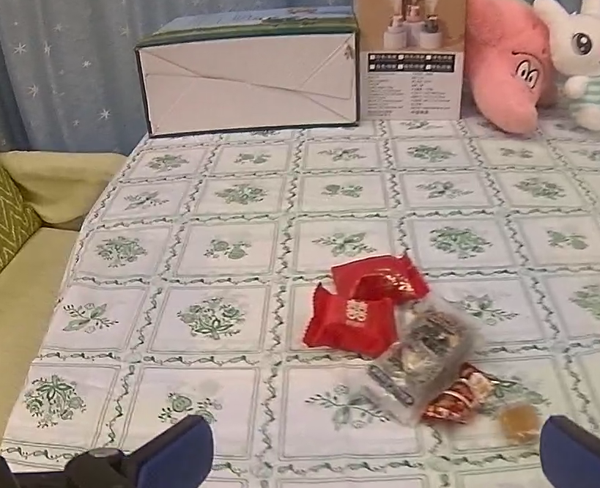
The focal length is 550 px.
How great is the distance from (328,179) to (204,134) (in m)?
0.209

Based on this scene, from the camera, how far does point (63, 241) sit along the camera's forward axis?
1.155 metres

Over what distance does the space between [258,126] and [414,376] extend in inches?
17.60

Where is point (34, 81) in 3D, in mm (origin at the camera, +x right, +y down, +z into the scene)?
(-656, -401, 1189)

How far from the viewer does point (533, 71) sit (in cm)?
64.7

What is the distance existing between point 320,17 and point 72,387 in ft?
1.787

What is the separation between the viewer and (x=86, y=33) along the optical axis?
3.615 feet

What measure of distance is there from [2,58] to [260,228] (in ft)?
3.664

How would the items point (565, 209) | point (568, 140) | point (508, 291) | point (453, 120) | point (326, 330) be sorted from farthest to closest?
1. point (453, 120)
2. point (568, 140)
3. point (565, 209)
4. point (508, 291)
5. point (326, 330)

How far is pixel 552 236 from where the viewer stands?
0.457 m

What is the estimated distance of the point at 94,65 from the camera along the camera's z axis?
1150mm

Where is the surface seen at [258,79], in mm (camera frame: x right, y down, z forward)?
(-55, -201, 652)

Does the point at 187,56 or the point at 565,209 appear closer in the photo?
the point at 565,209

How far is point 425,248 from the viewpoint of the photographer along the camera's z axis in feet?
1.501

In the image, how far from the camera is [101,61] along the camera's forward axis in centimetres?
114.0

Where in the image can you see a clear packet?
[423, 351]

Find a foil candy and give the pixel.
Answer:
[456,398]

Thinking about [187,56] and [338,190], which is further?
[187,56]

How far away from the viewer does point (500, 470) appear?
0.277 metres
